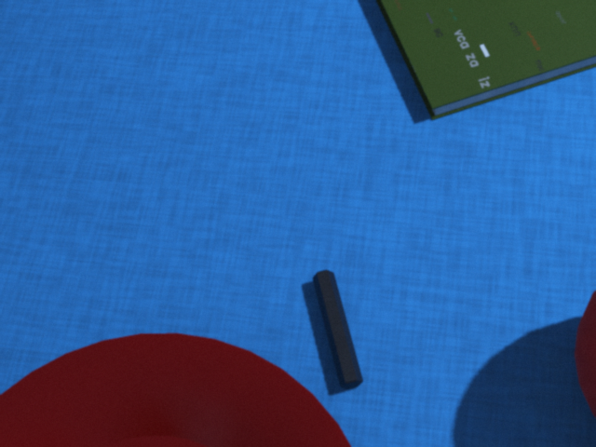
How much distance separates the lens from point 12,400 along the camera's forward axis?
14.62 inches

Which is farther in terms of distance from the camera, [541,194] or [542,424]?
[541,194]

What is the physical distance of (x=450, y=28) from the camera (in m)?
0.441

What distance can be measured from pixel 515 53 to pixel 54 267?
226 mm

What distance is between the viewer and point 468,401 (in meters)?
0.367

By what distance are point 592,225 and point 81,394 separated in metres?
0.219

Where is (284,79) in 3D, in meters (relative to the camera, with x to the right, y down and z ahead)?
(-0.006, -0.068, 0.450)

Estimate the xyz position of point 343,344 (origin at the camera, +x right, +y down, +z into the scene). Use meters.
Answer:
(0.018, 0.047, 0.375)

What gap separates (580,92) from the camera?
42.8 cm

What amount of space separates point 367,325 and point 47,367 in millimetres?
128

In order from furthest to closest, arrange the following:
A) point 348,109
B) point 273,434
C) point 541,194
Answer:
point 348,109, point 541,194, point 273,434

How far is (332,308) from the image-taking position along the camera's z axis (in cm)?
38.3

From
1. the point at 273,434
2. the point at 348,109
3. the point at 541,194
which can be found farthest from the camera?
the point at 348,109

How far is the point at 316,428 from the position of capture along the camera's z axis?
354 millimetres

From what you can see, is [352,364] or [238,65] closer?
[352,364]

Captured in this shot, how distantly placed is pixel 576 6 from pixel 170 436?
0.866 ft

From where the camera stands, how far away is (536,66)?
42.6cm

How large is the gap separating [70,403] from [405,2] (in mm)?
238

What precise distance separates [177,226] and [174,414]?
8.8cm

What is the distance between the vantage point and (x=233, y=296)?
399mm

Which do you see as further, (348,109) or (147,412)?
(348,109)

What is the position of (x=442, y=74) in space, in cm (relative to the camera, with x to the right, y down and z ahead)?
(6.5, -6.7, 42.9)

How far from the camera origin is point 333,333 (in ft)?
1.240
